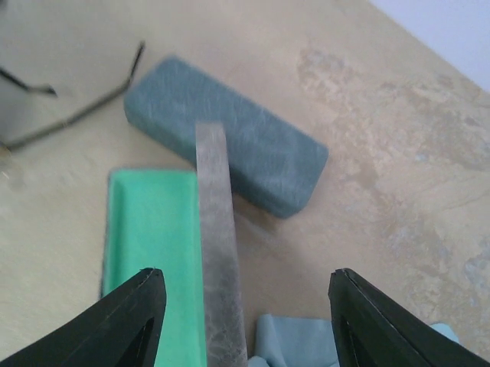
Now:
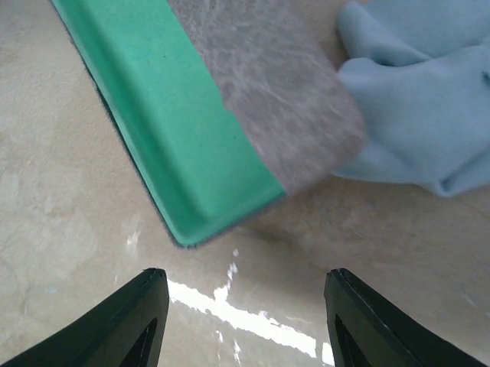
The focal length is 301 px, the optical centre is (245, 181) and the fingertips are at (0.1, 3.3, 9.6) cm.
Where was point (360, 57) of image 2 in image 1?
[261, 357]
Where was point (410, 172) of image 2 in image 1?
out of view
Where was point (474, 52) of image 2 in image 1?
out of view
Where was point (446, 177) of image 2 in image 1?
out of view
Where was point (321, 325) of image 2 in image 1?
out of view
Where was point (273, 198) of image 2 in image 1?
out of view
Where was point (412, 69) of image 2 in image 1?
out of view
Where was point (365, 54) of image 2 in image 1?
[264, 357]
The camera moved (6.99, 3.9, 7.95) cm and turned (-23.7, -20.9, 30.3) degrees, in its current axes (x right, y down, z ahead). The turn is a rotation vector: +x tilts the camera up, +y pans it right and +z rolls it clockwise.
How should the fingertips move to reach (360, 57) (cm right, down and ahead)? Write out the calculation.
Same point in image 1: (261, 357)
Lens distortion: small
With the camera's turn undone = (261, 357) rotated by (23.7, 20.9, -30.3) degrees = (423, 172)
Shift in y = 172 - 57 = 115 px
Pixels from centre = 172 - 181 = -9 px
Depth = (focal length * move down - pixels from centre * move ahead) / shift = (301 * 3.9 - (-9) * 7.95) / 115 = (1173.9 - (-71.55)) / 115 = 1245.45 / 115 = 10.8 cm
Right of the camera = (x - centre x) * depth / focal length = (360 - 245) * 10.8 / 301 = 4.1 cm
Down from the camera = (y - centre y) * depth / focal length = (57 - 181) * 10.8 / 301 = -4.4 cm
Offset = (right, down, depth) - fingertips = (4.1, -4.4, 10.8) - (0.1, 3.3, 9.6) = (4.0, -7.7, 1.2) cm
If I closed now, would that point be between the fingertips? no
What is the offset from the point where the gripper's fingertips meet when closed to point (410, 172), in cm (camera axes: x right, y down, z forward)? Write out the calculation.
Same point in image 1: out of view, so can't triangulate
Depth ~ 10.6 cm
Right of the camera = (x - centre x) * depth / focal length = (410 - 245) * 10.6 / 301 = 5.8 cm
Down from the camera = (y - centre y) * depth / focal length = (172 - 181) * 10.6 / 301 = -0.3 cm
Offset = (right, down, depth) - fingertips = (5.8, -0.3, 10.6) - (0.1, 3.3, 9.6) = (5.7, -3.6, 1.0) cm
If I closed now, would that point be between the fingertips? no
